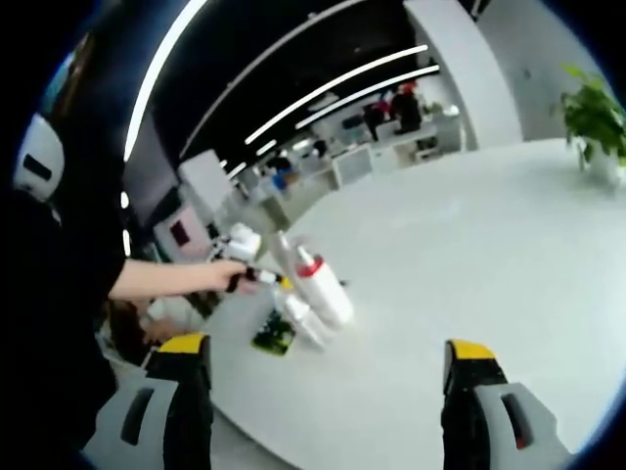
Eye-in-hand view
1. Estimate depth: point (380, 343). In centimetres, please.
Somewhere near 26.8 cm.
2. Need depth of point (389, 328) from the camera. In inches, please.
Approximately 11.1 in.
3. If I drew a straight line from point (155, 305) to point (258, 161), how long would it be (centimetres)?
That's roughly 496.4 cm.
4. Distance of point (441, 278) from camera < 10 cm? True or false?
False
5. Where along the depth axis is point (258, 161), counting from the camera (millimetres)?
I'd say 5295 mm.
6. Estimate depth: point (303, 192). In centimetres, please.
Roughly 283.0 cm.
